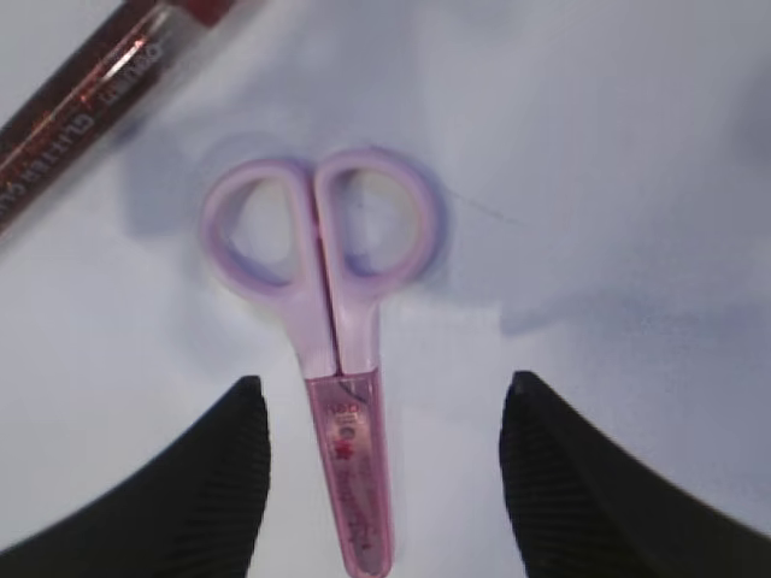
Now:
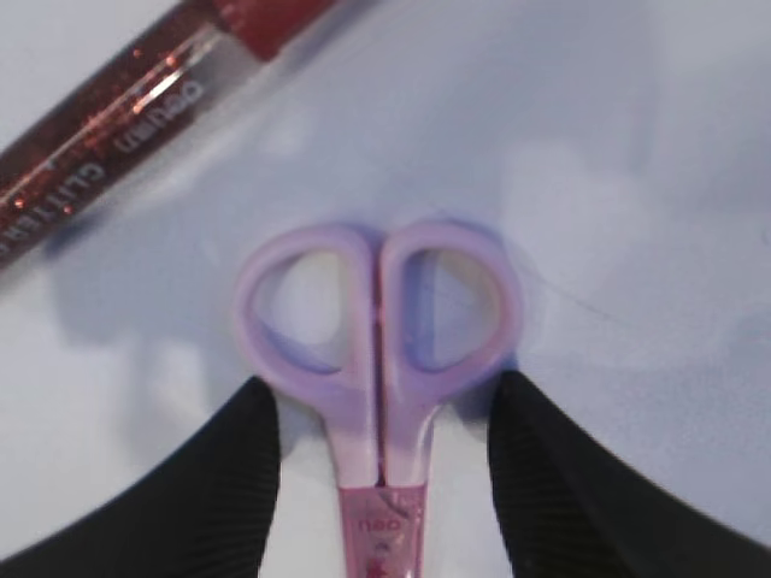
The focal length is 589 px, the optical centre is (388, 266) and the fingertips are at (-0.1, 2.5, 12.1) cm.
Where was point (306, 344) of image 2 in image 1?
[265, 264]
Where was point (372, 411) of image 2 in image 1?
[324, 311]
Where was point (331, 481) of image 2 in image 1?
[299, 374]
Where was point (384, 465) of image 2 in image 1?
[339, 356]
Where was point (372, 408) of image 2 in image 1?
[323, 309]
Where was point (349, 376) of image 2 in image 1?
[301, 284]
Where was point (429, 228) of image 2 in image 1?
[350, 153]
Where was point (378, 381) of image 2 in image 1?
[325, 286]
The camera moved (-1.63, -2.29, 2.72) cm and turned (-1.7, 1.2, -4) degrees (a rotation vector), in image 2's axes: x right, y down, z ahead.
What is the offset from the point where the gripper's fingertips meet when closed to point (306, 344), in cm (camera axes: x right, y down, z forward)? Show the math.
In image 1: (265, 264)
Lens distortion: small
Corrected for the turn = (265, 264) rotated by (1.7, -1.2, 4) degrees = (253, 237)
Shift in y = 237 - 344 = -107 px
Pixels from centre = 237 - 266 = -29 px
Depth = (focal length · move down - pixels from centre · move ahead) / shift = (589 · (-2.29) - (-29) · 2.72) / (-107) = (-1348.81 - (-78.88)) / (-107) = -1269.93 / (-107) = 11.9 cm
Right of the camera = (x - centre x) · depth / focal length = (306 - 388) · 11.9 / 589 = -1.7 cm
Down from the camera = (y - centre y) · depth / focal length = (344 - 266) · 11.9 / 589 = 1.6 cm
Offset = (right, down, depth) - fingertips = (-1.7, 1.6, 11.9) - (-0.1, 2.5, 12.1) = (-1.6, -0.9, -0.2) cm
Is that point where the fingertips would close? yes
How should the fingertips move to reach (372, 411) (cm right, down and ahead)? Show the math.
In image 1: (324, 311)
Lens distortion: small
Corrected for the turn = (324, 311) rotated by (1.7, -1.2, 4) degrees = (309, 289)
Shift in y = 289 - 411 = -122 px
Pixels from centre = 289 - 266 = 23 px
Depth = (focal length · move down - pixels from centre · move ahead) / shift = (589 · (-2.29) - 23 · 2.72) / (-122) = (-1348.81 - 62.56) / (-122) = -1411.37 / (-122) = 11.6 cm
Right of the camera = (x - centre x) · depth / focal length = (372 - 388) · 11.6 / 589 = -0.3 cm
Down from the camera = (y - centre y) · depth / focal length = (411 - 266) · 11.6 / 589 = 2.9 cm
Offset = (right, down, depth) - fingertips = (-0.3, 2.9, 11.6) - (-0.1, 2.5, 12.1) = (-0.2, 0.4, -0.5) cm
Is that point where the fingertips would close? yes
